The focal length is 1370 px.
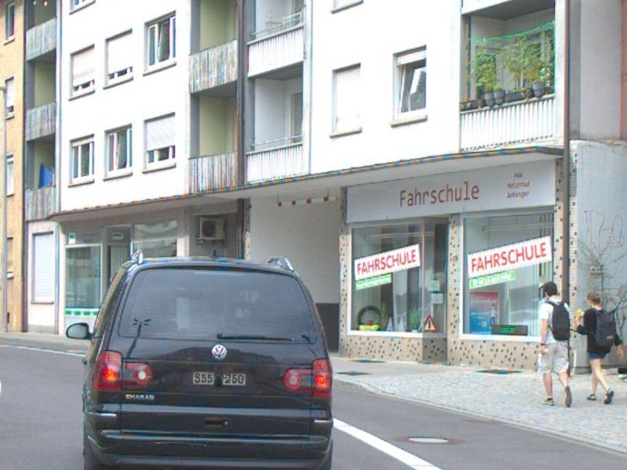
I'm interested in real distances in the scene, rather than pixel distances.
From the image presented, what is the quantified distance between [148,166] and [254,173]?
6.58 meters

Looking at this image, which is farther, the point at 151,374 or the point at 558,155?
the point at 558,155

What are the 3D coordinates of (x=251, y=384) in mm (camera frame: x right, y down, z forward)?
(-395, 910, 8699)

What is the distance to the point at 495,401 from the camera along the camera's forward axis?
65.9ft

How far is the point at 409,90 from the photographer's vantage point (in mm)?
30187

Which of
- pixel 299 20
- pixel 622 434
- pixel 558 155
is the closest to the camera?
pixel 622 434

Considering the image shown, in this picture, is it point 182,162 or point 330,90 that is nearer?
point 330,90

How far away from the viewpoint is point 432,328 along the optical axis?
2901cm

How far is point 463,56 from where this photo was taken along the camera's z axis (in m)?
27.8

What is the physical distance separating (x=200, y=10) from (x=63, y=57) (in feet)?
33.3

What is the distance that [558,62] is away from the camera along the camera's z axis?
25.7 meters

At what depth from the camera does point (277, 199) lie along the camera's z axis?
114 feet

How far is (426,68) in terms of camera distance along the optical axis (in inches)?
1220

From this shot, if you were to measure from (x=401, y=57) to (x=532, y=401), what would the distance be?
39.0 ft

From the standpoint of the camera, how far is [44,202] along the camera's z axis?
48.4 meters

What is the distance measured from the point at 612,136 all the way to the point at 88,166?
24.3m

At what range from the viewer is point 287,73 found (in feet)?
118

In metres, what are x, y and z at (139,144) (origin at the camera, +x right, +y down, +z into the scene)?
(-5.29, -2.62, 41.66)

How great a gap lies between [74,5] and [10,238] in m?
9.13

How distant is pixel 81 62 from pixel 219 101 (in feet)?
30.1

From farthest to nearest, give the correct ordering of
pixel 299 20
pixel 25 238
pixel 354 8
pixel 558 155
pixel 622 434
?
pixel 25 238
pixel 299 20
pixel 354 8
pixel 558 155
pixel 622 434

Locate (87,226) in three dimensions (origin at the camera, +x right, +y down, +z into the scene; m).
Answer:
(-7.50, -0.28, 45.33)

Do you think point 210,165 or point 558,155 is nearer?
point 558,155
